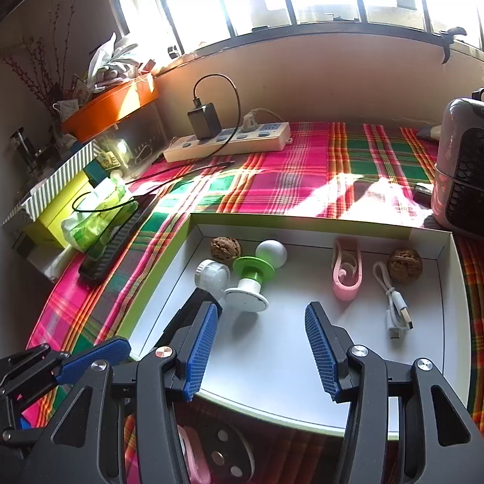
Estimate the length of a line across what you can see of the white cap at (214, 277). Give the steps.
Real size ≈ 2.9 cm
Opposite edges: (196, 267), (227, 285)
Size in the image = √((227 − 196)² + (285 − 267)²) = 36 px
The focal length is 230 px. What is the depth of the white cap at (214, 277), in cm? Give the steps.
Distance = focal length × real size / size in the image = 230 × 2.9 / 36 = 18.5 cm
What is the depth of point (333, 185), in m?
0.256
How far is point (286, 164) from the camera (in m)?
0.310
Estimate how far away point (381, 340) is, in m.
0.135
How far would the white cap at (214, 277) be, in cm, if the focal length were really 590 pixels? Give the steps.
Distance = focal length × real size / size in the image = 590 × 2.9 / 36 = 47.5 cm
